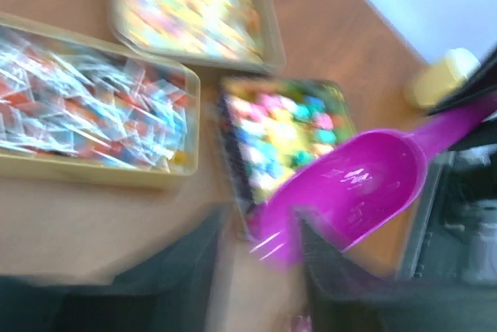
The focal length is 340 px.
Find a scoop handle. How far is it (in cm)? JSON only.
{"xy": [448, 128], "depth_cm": 23.2}
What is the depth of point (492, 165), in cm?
56.3
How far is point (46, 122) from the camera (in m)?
0.295
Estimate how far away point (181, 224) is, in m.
0.344
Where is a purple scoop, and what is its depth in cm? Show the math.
Location: (362, 184)
Endpoints: (362, 133), (411, 202)
Apparent span = sqrt((411 - 362)^2 + (202 - 133)^2) = 85 px
Real span: about 5.4 cm
Depth = focal length * real span / apparent span = 340 * 5.4 / 85 = 21.6 cm
